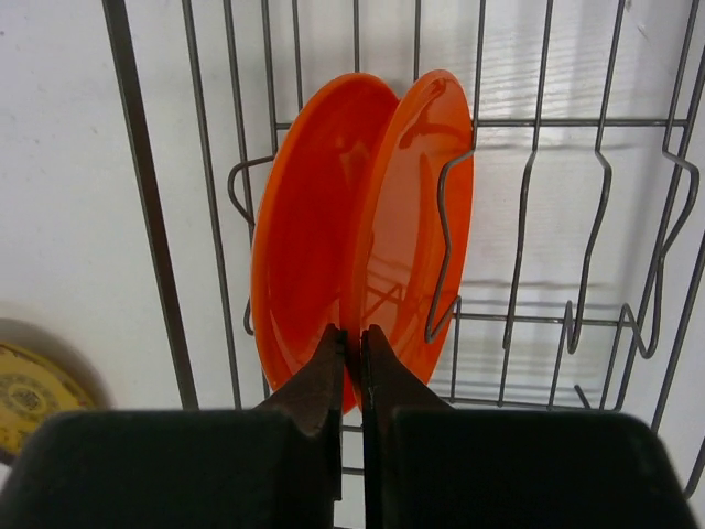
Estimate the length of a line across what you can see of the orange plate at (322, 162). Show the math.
Actual size ≈ 11.6 cm
Edges: (269, 382), (350, 74)
Size in pixels = √((350 − 269)² + (382 − 74)²) = 318 px
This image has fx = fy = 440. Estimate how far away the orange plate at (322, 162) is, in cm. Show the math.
Distance = focal length × actual size ÷ size in pixels = 440 × 11.6 ÷ 318 = 16.1 cm
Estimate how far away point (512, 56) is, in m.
0.217
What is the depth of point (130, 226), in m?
0.288
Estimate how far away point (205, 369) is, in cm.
32.2
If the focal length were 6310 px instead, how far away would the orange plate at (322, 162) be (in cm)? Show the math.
Distance = focal length × actual size ÷ size in pixels = 6310 × 11.6 ÷ 318 = 230.2 cm
